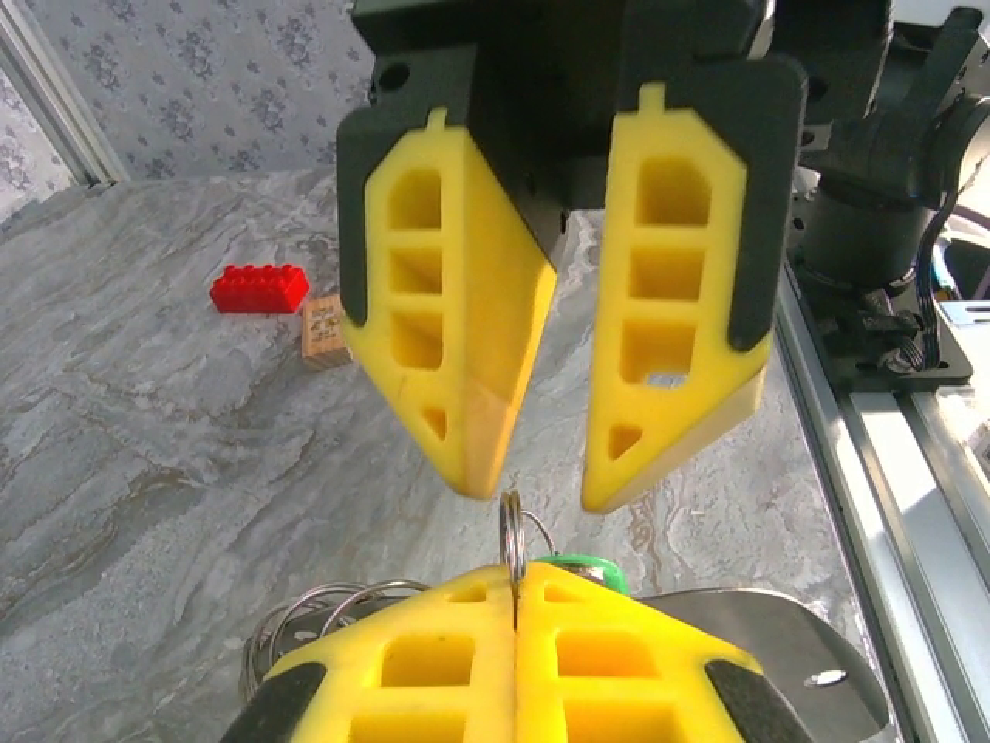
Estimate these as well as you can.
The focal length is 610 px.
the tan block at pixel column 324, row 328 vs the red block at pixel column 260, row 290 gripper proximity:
The tan block
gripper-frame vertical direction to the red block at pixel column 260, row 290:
Down
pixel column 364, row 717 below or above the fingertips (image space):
Below
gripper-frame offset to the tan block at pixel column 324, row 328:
12.3 cm left / 7.6 cm down / 30.6 cm forward
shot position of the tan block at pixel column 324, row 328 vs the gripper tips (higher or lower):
Higher
